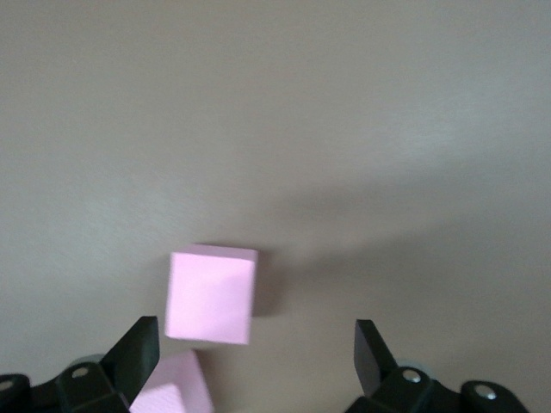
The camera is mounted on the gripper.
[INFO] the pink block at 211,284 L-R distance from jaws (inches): left by 1.5
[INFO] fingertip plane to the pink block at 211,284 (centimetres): 7.6
